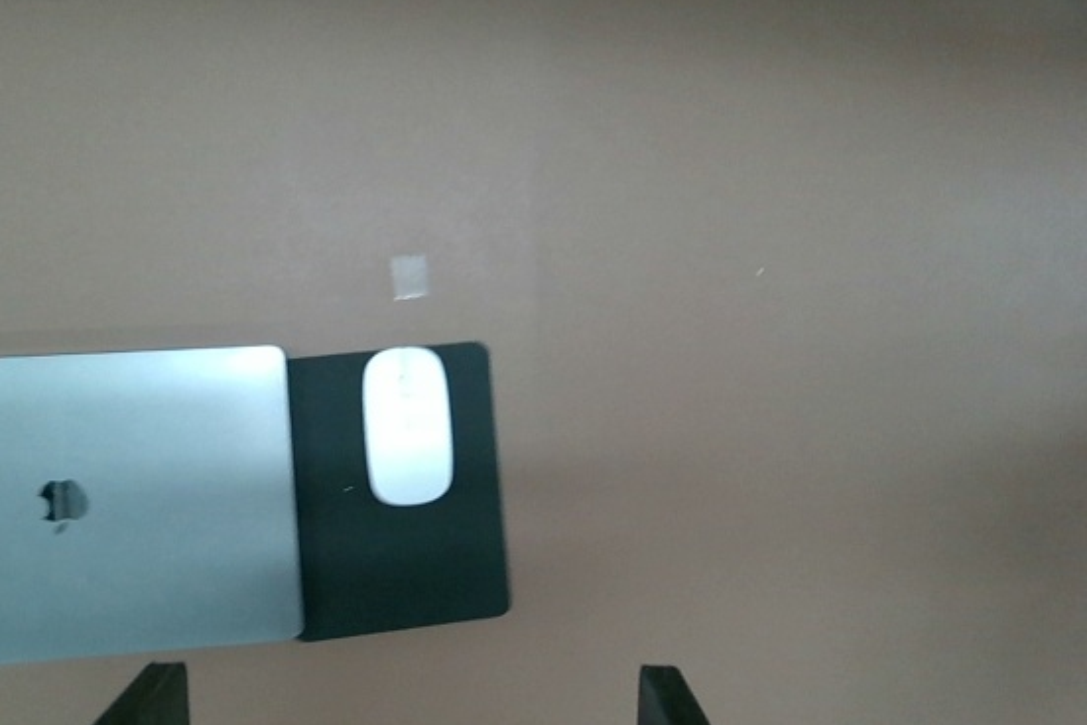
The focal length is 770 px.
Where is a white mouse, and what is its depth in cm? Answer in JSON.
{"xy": [406, 381], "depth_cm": 55.2}
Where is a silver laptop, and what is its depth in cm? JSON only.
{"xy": [30, 509], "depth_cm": 51.5}
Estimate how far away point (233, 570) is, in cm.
53.6
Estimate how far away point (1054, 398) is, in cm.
61.9
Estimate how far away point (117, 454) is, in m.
0.520
